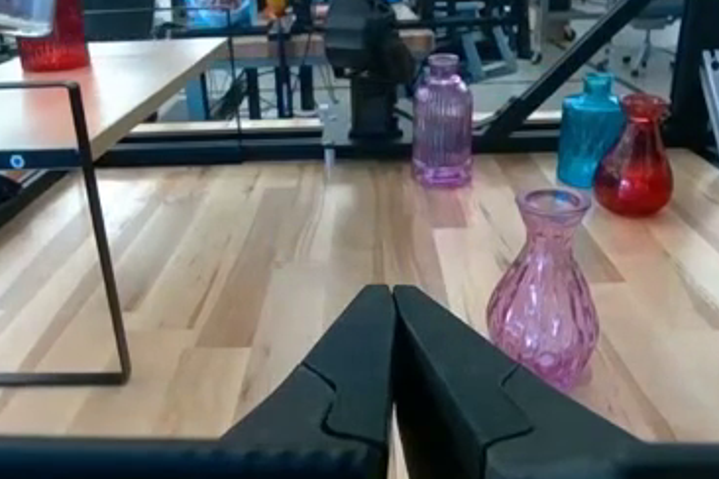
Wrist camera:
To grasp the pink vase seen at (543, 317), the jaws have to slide right.
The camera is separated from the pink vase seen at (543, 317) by 34cm.
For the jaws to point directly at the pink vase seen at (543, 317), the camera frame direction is down.
